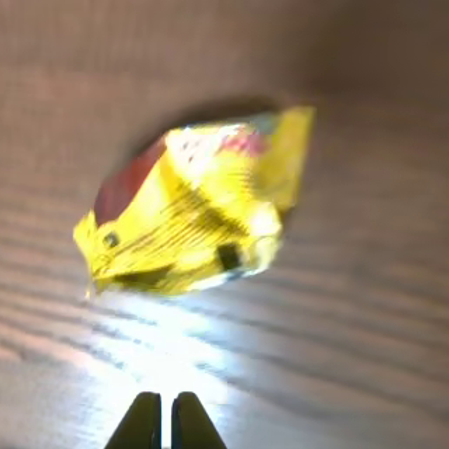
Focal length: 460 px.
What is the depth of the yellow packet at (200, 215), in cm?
18.2
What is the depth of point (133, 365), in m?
0.222
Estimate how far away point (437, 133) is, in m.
0.173
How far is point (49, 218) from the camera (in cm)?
21.7
